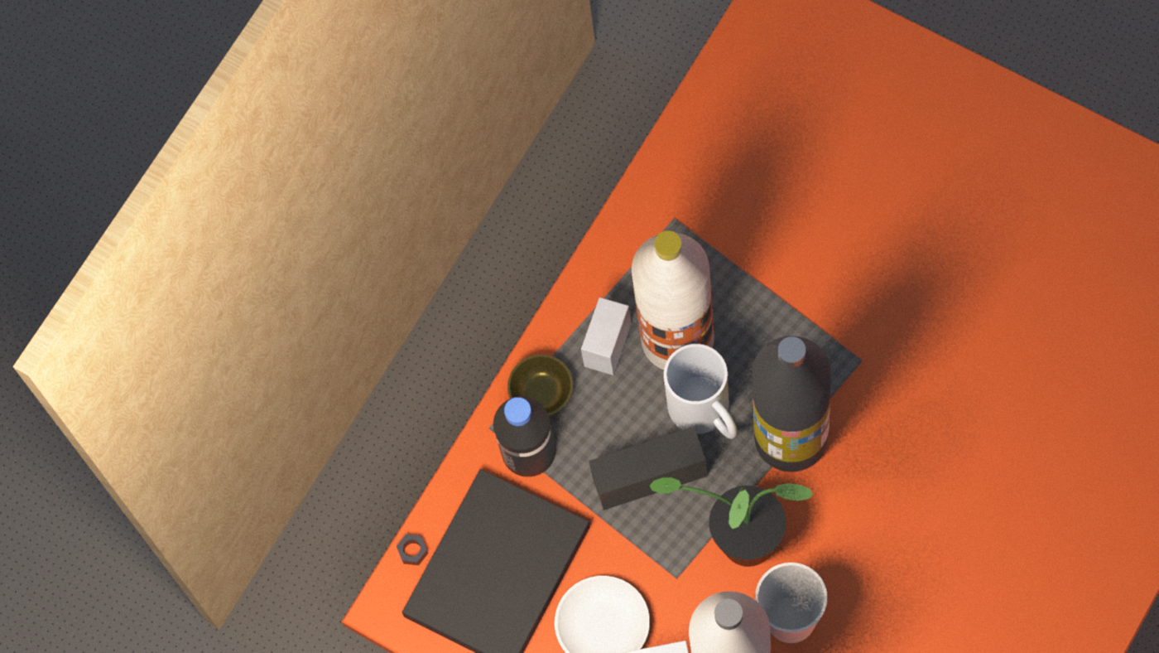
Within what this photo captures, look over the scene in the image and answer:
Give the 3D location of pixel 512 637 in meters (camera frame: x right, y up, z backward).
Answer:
(-0.077, -0.361, -3.388)

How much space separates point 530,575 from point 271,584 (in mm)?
777

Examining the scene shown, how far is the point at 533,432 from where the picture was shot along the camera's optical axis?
3.366 meters

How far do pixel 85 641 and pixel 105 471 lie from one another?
2.497ft

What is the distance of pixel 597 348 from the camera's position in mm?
3458

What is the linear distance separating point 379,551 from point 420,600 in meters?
0.691

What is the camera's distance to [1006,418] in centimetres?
346.5

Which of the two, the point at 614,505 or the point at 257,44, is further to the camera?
the point at 614,505

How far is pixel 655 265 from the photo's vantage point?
128.38 inches

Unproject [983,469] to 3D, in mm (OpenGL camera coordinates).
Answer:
(476, -168, -3446)

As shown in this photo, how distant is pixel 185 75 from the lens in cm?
436.6

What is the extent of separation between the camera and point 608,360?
3.464 metres

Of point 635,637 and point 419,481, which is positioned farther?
point 419,481

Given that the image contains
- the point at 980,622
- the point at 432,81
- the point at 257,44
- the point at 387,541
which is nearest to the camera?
the point at 257,44

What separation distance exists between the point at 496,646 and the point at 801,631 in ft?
1.177

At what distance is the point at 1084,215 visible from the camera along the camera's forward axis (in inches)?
139.61

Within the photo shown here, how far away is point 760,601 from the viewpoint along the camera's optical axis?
3.326m

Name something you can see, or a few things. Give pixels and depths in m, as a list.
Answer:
- bottle (729, 625): 3.084 m
